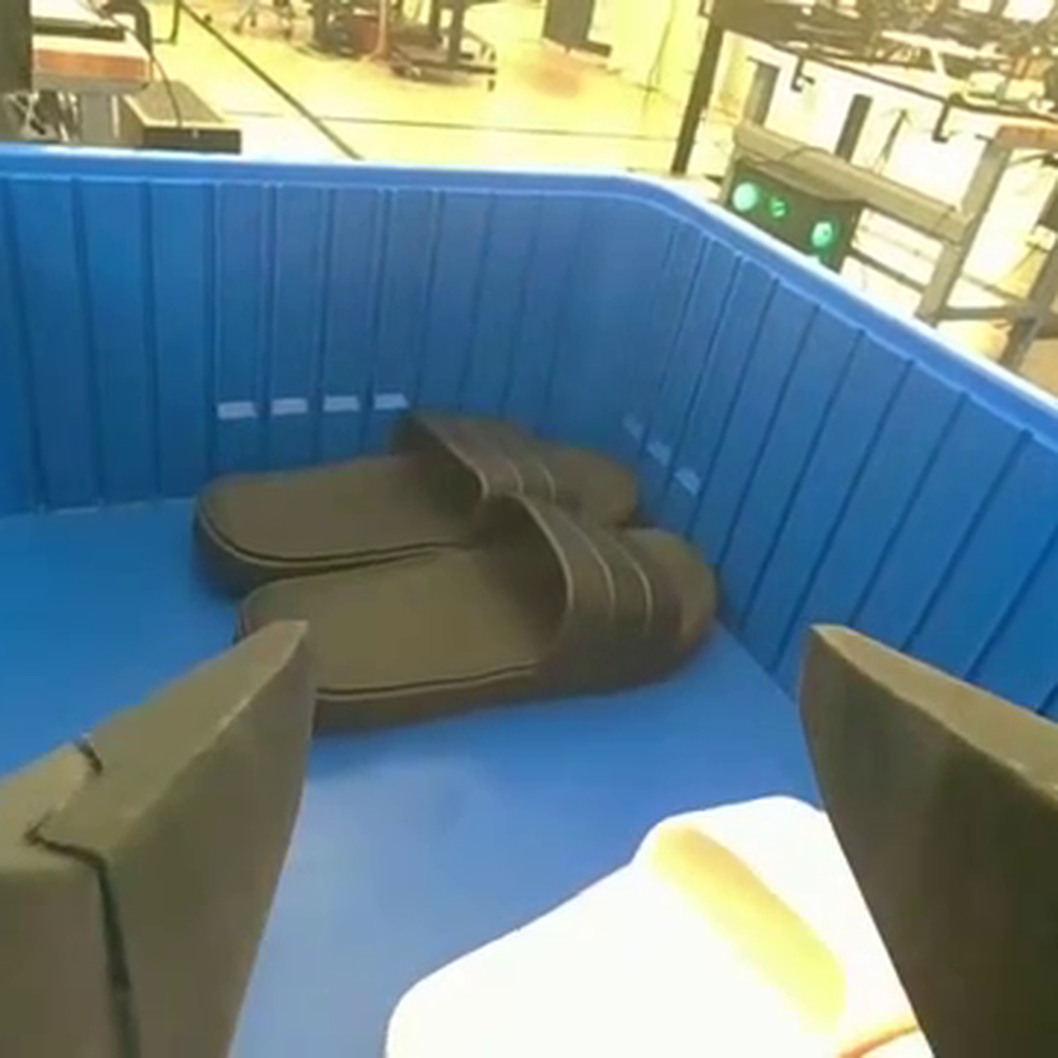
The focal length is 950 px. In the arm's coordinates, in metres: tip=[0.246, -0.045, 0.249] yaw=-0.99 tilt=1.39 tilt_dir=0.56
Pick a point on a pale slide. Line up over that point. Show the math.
Pale slide: pixel (709, 941)
Going straight down, the gripper lands: below the picture
Error right in the picture ≈ 0.104 m
Error up in the picture ≈ 0.133 m
Picture right, in the arm's axes = (cos(yaw), sin(yaw)) = (cos(-0.99), sin(-0.99)) = (0.549, -0.836)
Picture up, in the arm's axes = (-sin(yaw), cos(yaw)) = (0.836, 0.549)
Move = error right × picture right + error up × picture up = 0.104 × (0.549, -0.836) + 0.133 × (0.836, 0.549) = (0.168, -0.014) m
Target = tip + move = (0.246, -0.045) + (0.168, -0.014) = (0.414, -0.059) m
Length of the move = √(0.168² + (-0.014)²) = 0.169 m
Lined up before moving (within 0.02 m)? 0.169 ≥ 0.02, so no
